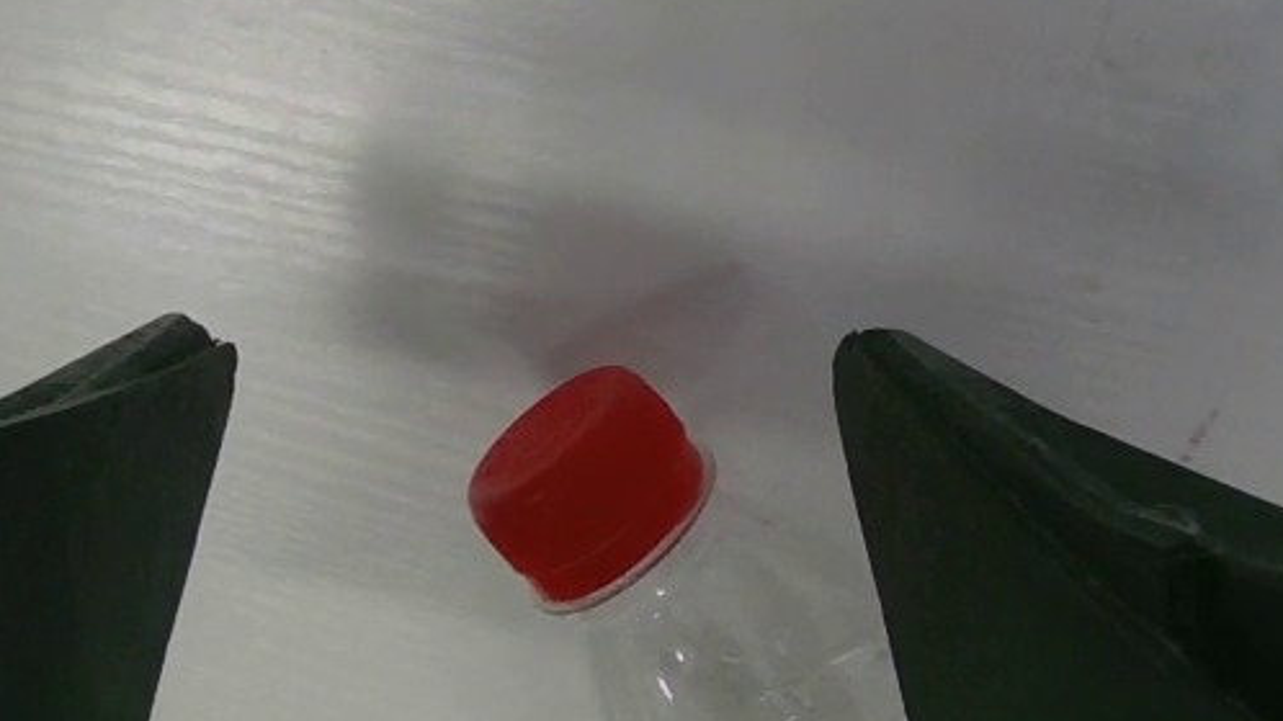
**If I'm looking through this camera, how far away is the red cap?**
15.0 centimetres

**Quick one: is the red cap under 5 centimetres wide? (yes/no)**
yes

